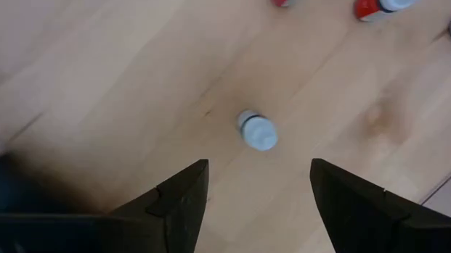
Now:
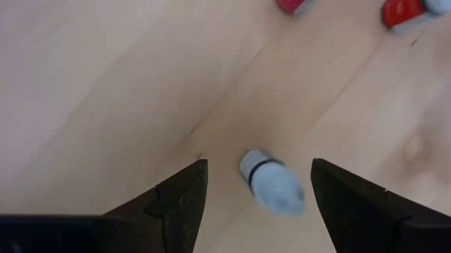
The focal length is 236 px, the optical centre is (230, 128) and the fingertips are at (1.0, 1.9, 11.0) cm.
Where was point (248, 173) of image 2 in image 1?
[241, 123]
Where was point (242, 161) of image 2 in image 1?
[239, 117]
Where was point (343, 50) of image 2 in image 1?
[321, 36]
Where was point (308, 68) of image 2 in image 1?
[292, 49]
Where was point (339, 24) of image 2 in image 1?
[319, 15]
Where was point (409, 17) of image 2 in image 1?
[371, 12]
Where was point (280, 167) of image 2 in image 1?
[266, 120]
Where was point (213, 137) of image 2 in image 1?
[217, 100]
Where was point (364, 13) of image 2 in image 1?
[339, 7]
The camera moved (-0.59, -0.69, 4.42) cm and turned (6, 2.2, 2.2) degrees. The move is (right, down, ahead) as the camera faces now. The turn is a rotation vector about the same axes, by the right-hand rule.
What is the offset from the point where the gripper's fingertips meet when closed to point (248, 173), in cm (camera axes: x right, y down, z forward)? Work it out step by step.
Match in image 1: (241, 123)
Lens distortion: small
Corrected for the turn = (241, 123) rotated by (-6, -2.2, -2.2) degrees = (232, 148)
Shift in y = 148 - 173 = -25 px
Pixels from centre = 148 - 128 = 20 px
Depth = (focal length · move down - pixels from centre · move ahead) / shift = (236 · (-0.69) - 20 · 4.42) / (-25) = (-162.84 - 88.4) / (-25) = -251.24 / (-25) = 10.0 cm
Right of the camera = (x - centre x) · depth / focal length = (248 - 230) · 10.0 / 236 = 0.8 cm
Down from the camera = (y - centre y) · depth / focal length = (173 - 128) · 10.0 / 236 = 1.9 cm
Offset = (right, down, depth) - fingertips = (0.8, 1.9, 10.0) - (1.0, 1.9, 11.0) = (-0.2, 0.0, -1.0) cm
Between the fingers? yes
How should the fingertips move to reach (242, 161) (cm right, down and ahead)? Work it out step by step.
Match in image 1: (239, 117)
Lens distortion: small
Corrected for the turn = (239, 117) rotated by (-6, -2.2, -2.2) degrees = (230, 142)
Shift in y = 142 - 161 = -19 px
Pixels from centre = 142 - 128 = 14 px
Depth = (focal length · move down - pixels from centre · move ahead) / shift = (236 · (-0.69) - 14 · 4.42) / (-19) = (-162.84 - 61.88) / (-19) = -224.72 / (-19) = 11.8 cm
Right of the camera = (x - centre x) · depth / focal length = (242 - 230) · 11.8 / 236 = 0.6 cm
Down from the camera = (y - centre y) · depth / focal length = (161 - 128) · 11.8 / 236 = 1.7 cm
Offset = (right, down, depth) - fingertips = (0.6, 1.7, 11.8) - (1.0, 1.9, 11.0) = (-0.4, -0.2, 0.8) cm
Between the fingers? maybe
